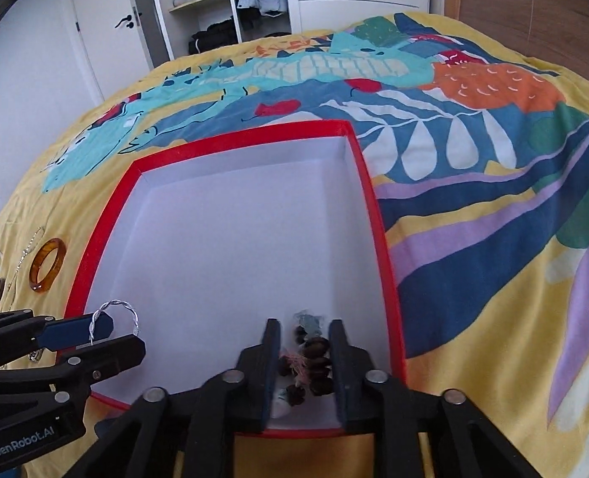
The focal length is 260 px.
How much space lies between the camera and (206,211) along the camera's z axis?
0.20 metres

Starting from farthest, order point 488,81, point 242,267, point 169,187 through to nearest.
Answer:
1. point 488,81
2. point 169,187
3. point 242,267

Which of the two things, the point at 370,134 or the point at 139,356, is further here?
the point at 370,134

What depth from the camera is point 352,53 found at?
0.53 meters

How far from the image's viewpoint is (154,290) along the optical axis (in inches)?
6.52

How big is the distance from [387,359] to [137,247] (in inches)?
8.06

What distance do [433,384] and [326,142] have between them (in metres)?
0.19

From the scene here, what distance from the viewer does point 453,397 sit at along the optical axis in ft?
0.20

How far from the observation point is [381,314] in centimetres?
11.9

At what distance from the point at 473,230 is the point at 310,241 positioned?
115 millimetres

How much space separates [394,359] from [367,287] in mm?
49

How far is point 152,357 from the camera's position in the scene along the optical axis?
0.14 meters

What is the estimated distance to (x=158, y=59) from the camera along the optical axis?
1.31m

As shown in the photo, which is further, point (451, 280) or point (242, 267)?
point (242, 267)

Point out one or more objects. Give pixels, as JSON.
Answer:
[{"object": "brown bead bracelet", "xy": [310, 357]}]

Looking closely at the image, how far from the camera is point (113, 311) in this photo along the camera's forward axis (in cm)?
15.9

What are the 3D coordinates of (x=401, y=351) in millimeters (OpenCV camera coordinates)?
(43, 45, 92)

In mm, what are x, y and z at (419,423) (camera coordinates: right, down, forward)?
(38, 55, 57)
